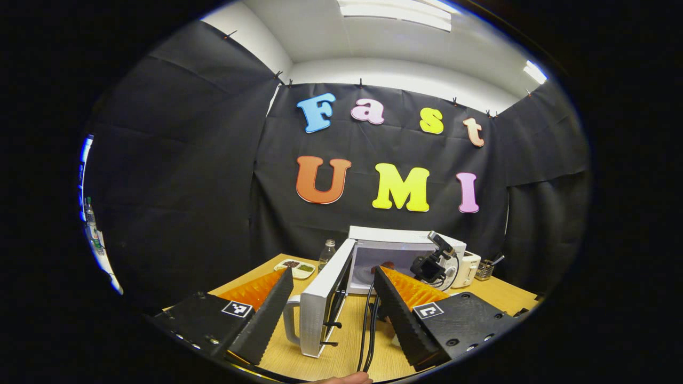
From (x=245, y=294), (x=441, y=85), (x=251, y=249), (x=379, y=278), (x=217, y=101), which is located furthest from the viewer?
(x=441, y=85)

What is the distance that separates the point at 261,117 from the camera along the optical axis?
0.845 meters

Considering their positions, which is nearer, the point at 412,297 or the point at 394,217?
the point at 412,297

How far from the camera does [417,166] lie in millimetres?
942

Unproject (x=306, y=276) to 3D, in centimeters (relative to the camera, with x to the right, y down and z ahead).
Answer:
(-12.9, 34.4, 56.6)

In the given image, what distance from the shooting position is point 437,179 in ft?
3.000

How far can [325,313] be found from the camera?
0.149m

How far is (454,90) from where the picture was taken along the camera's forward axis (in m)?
0.993

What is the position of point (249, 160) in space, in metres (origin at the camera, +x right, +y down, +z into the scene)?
(-0.495, -0.214, 0.823)

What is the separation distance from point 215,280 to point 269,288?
86.9 cm

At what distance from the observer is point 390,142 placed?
958 mm

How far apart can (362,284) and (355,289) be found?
3.8 centimetres

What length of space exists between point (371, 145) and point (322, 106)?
1.473 ft

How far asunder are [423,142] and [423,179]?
0.911 feet

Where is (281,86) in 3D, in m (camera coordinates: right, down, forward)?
(-0.443, -0.927, 0.979)

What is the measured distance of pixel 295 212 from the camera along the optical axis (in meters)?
0.880

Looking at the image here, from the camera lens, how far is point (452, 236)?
0.834 m

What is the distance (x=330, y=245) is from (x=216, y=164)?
660mm

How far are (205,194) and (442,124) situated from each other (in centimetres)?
150.0

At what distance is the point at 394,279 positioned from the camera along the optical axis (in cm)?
11.7

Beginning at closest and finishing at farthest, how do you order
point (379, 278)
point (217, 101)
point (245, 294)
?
1. point (245, 294)
2. point (379, 278)
3. point (217, 101)

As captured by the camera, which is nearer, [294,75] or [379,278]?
[379,278]

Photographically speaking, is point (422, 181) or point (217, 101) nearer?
point (217, 101)
